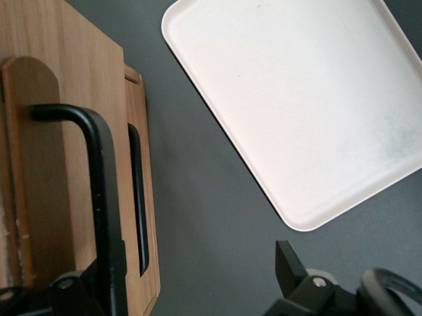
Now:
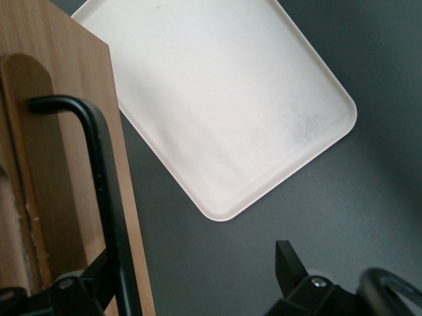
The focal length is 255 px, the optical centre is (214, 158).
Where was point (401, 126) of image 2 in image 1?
out of view
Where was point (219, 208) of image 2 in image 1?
[301, 217]
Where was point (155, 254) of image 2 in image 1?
[226, 260]
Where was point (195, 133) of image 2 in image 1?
[284, 138]
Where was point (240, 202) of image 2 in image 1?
[323, 213]
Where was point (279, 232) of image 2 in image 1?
[361, 248]
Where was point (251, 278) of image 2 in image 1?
hidden
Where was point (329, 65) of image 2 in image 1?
out of view
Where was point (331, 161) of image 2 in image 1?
out of view
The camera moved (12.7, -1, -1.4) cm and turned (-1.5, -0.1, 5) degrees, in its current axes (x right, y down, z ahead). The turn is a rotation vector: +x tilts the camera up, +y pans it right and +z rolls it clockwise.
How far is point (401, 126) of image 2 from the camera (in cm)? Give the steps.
Same point in image 1: out of view, so can't triangulate
Estimated depth ≈ 35.4 cm
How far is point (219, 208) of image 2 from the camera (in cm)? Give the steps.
Same point in image 1: (301, 217)
Lens distortion: small
Without the rotation = (301, 217) rotated by (1.5, 0.1, -5) degrees = (306, 202)
Shift in x = 306 − 219 = 87 px
Pixels from centre = 306 − 214 = 92 px
Depth = (focal length × move right − pixels from centre × move ahead) / shift = (255 × 12.7 − 92 × (-1.4)) / 87 = (3238.5 − (-128.8)) / 87 = 3367.3 / 87 = 38.7 cm
